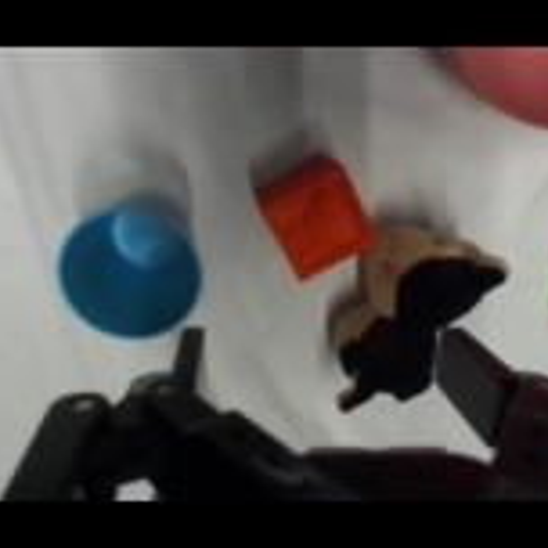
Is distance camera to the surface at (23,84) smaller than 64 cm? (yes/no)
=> Yes.
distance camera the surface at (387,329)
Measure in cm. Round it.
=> 30
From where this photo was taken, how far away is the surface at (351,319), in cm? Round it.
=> 32
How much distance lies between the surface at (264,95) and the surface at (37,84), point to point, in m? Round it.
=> 0.14
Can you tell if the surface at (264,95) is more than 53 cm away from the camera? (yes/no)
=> No.
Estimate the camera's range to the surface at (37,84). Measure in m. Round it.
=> 0.27
